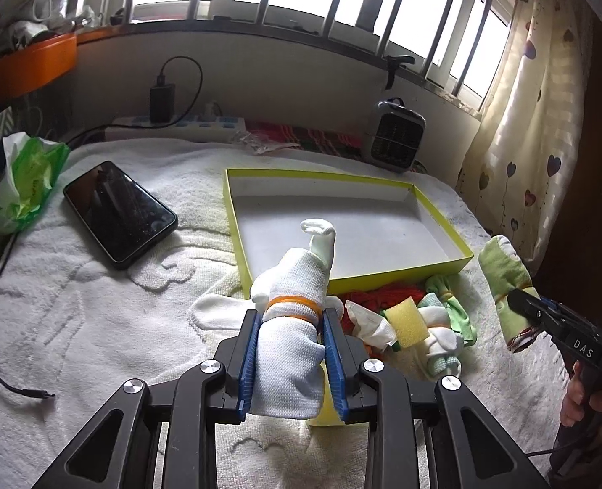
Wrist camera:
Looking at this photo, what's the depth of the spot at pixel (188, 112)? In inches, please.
~16.6 in
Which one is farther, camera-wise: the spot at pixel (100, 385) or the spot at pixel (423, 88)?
the spot at pixel (423, 88)
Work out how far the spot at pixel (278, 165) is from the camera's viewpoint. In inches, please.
~13.8 in
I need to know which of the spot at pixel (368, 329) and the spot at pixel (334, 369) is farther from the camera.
the spot at pixel (368, 329)
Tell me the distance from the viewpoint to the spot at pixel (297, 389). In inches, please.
~3.3 in
